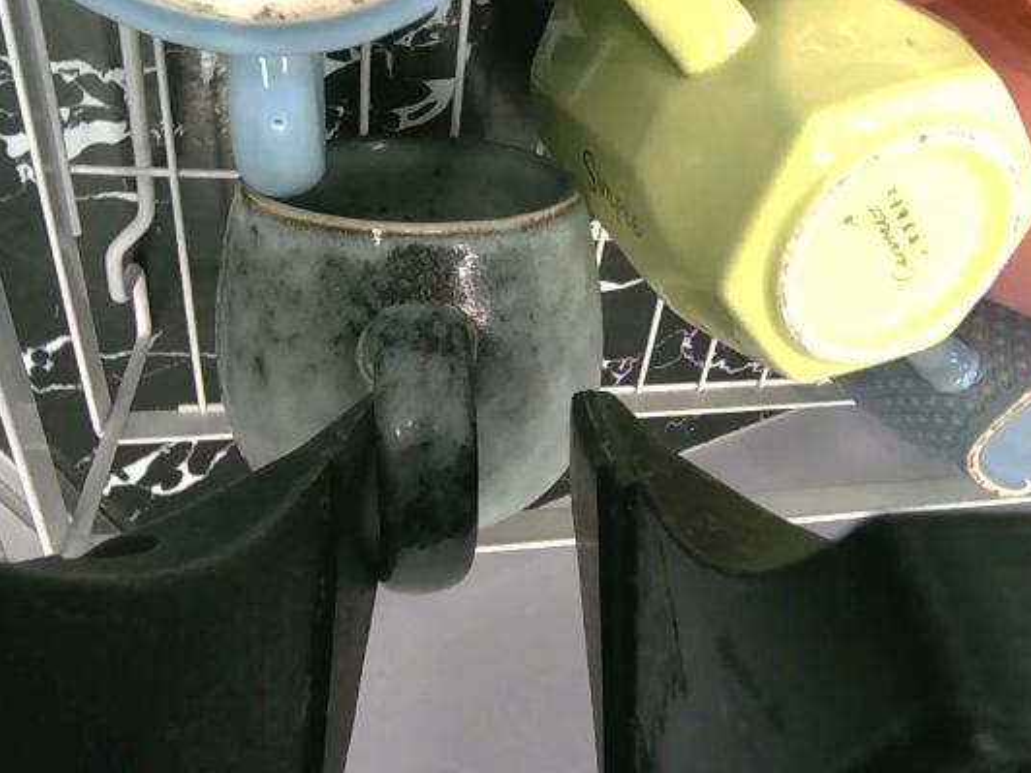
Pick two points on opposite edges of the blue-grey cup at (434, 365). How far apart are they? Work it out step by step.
Real span ~ 8.5 cm
Edge pixels: (219, 365), (599, 365)
Span in pixels = 599 - 219 = 380 px
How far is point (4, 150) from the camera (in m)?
0.241
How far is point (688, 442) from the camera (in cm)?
38.7
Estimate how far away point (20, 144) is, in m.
0.241
